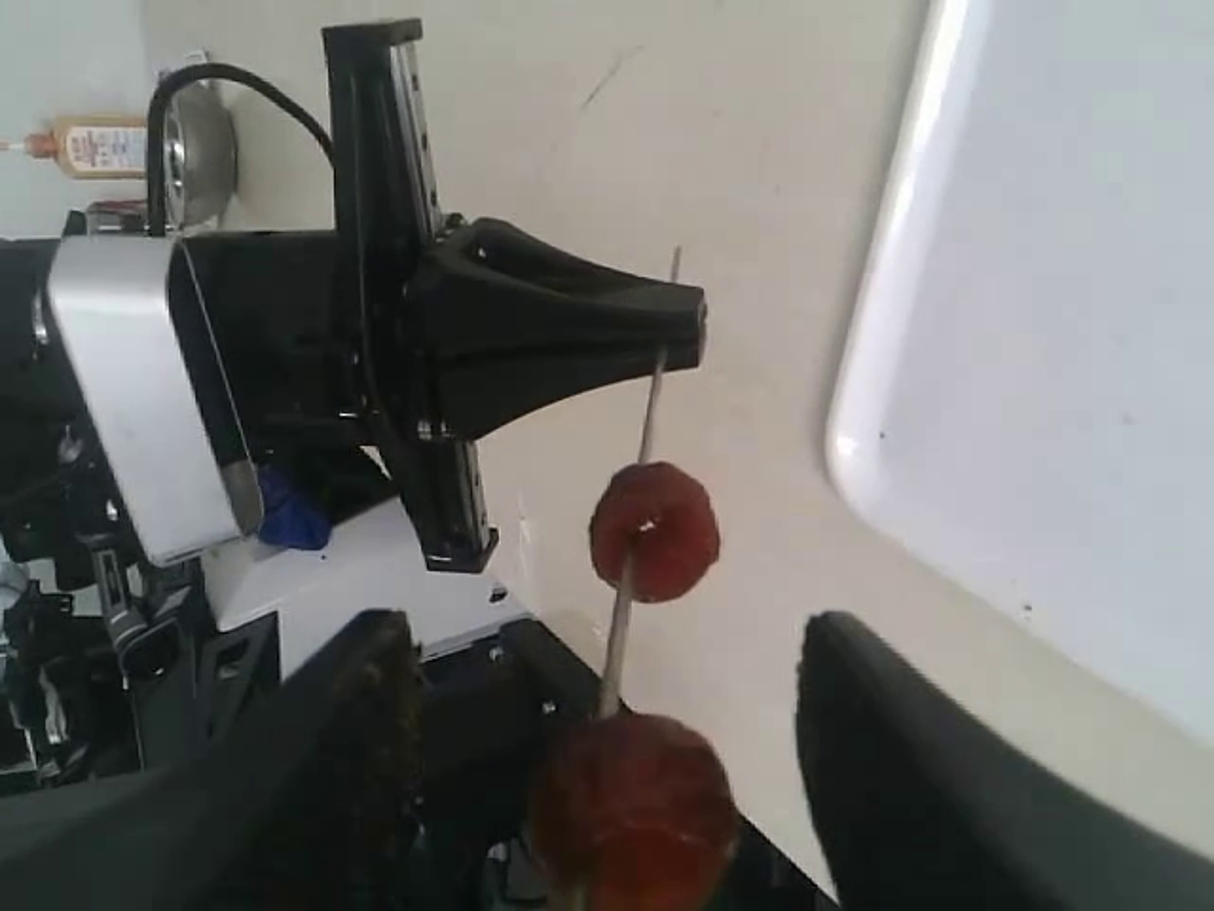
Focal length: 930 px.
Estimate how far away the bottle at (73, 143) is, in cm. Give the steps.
Actual span ≈ 8.3 cm
Opposite edges: (73, 118), (73, 177)
Apparent span = 177 - 118 = 59 px
Distance = focal length * actual span / apparent span = 930 * 8.3 / 59 = 130.8 cm
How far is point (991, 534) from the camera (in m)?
0.331
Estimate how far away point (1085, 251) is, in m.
0.291
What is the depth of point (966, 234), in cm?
32.5
